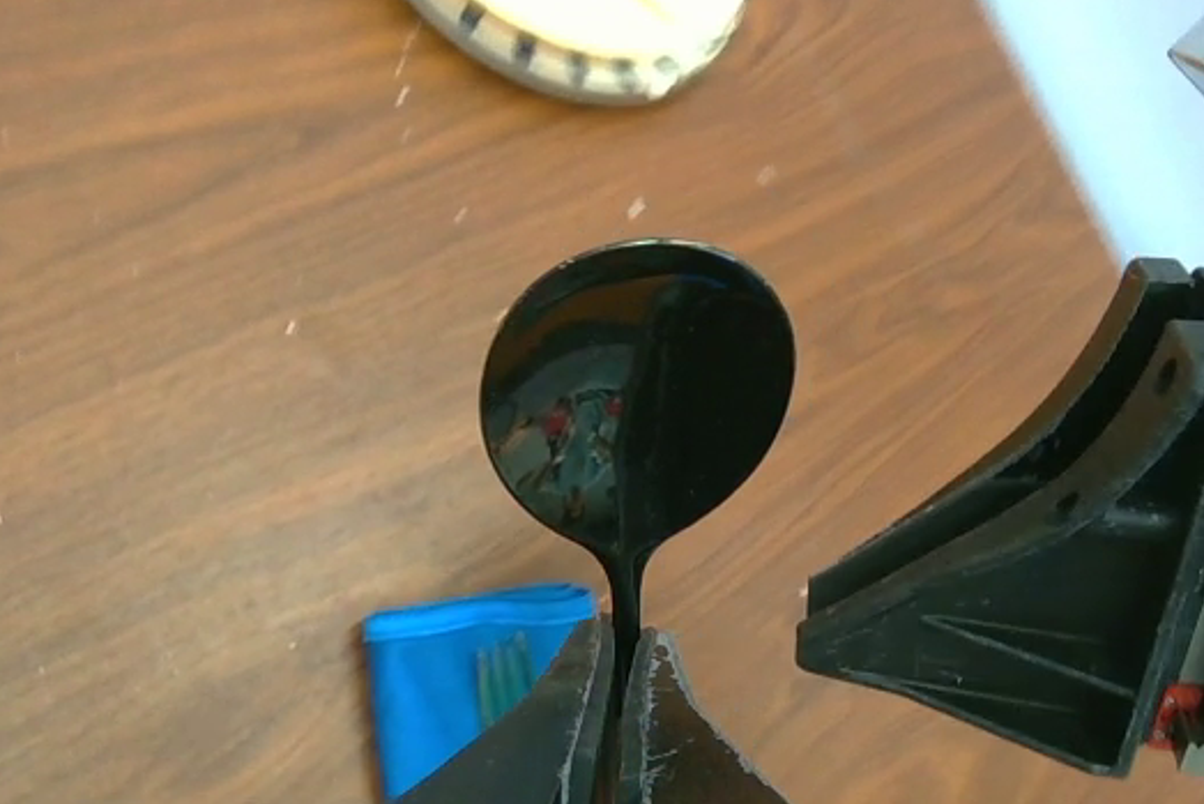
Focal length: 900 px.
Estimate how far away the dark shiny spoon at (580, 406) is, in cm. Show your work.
True size: about 3.6 cm
Endpoints: (490, 350), (726, 498)
Apparent size = sqrt((726 - 490)^2 + (498 - 350)^2) = 279 px
Depth = focal length * true size / apparent size = 900 * 3.6 / 279 = 11.6 cm
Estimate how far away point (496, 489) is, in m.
0.35
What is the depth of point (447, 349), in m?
0.36
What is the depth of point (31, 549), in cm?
27.4
